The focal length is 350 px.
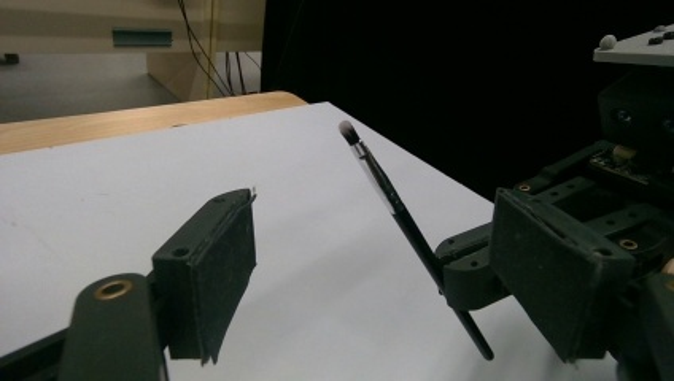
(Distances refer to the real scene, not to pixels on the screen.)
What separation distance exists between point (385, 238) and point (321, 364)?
0.501 feet

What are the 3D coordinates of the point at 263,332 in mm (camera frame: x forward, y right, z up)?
(241, -52, -99)

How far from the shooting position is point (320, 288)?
0.932 ft

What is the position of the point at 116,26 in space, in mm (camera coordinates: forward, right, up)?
(1229, -794, 593)

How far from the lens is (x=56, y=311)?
21.5cm

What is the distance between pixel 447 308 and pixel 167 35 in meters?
1.511

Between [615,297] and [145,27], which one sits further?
[145,27]

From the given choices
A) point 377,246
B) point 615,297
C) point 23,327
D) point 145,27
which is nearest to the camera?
point 615,297

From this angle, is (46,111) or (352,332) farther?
(46,111)

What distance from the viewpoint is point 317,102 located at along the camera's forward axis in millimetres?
1480

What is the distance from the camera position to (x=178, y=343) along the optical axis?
0.072 m

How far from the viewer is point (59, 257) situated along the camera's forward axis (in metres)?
0.245

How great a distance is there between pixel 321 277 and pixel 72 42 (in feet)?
4.497

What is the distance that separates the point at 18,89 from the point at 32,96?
75mm

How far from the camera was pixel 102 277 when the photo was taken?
0.242 meters

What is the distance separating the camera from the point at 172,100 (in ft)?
5.719

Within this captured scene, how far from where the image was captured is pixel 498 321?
0.996ft

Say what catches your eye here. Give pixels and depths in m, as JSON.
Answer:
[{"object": "brush", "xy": [393, 207], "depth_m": 0.122}]
